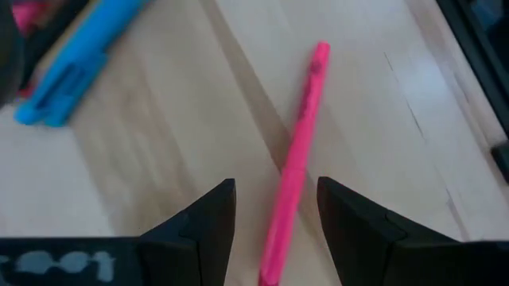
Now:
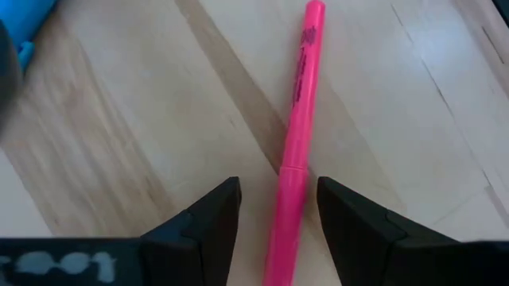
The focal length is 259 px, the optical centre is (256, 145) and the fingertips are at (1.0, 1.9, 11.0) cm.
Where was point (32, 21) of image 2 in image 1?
[108, 38]
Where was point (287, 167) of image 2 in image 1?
[290, 169]
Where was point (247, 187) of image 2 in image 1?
[256, 187]
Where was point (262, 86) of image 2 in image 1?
[274, 104]
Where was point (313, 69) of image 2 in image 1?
[315, 94]
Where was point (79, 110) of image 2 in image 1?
[132, 110]
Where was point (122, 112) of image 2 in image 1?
[164, 115]
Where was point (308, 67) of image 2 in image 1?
[313, 91]
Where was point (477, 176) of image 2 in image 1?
[441, 193]
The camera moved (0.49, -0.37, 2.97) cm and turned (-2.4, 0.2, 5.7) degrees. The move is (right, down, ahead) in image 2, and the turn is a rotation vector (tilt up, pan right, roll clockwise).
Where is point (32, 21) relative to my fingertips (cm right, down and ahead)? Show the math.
Match in image 1: (108, 38)
Lens distortion: small
With the camera's turn undone = (108, 38) rotated by (2.4, -0.2, -5.7) degrees = (94, 41)
Disparity in x = 94 - 32 = 62 px
Pixels from centre = 94 - 256 = -162 px
Depth = (focal length * move right - pixels from centre * move ahead) / disparity = (259 * 0.49 - (-162) * 2.97) / 62 = (126.91 - (-481.14)) / 62 = 608.05 / 62 = 9.8 cm
Right of the camera: about -8.6 cm
Down from the camera: about -4.8 cm
Offset = (right, down, depth) - fingertips = (-8.6, -4.8, 9.8) - (1.0, 1.9, 11.0) = (-9.6, -6.7, -1.2) cm
Would closing now pinch that exact spot? no
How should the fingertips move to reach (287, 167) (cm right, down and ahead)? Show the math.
Match in image 1: (290, 169)
Lens distortion: small
With the camera's turn undone = (290, 169) rotated by (2.4, -0.2, -5.7) degrees = (291, 155)
Disparity in y = 155 - 167 = -12 px
Pixels from centre = 155 - 145 = 10 px
Depth = (focal length * move down - pixels from centre * move ahead) / disparity = (259 * (-0.37) - 10 * 2.97) / (-12) = (-95.83 - 29.7) / (-12) = -125.53 / (-12) = 10.5 cm
Right of the camera = (x - centre x) * depth / focal length = (287 - 256) * 10.5 / 259 = 1.3 cm
Down from the camera = (y - centre y) * depth / focal length = (167 - 145) * 10.5 / 259 = 0.9 cm
Offset = (right, down, depth) - fingertips = (1.3, 0.9, 10.5) - (1.0, 1.9, 11.0) = (0.3, -1.0, -0.5) cm
Would closing now pinch that exact spot? maybe
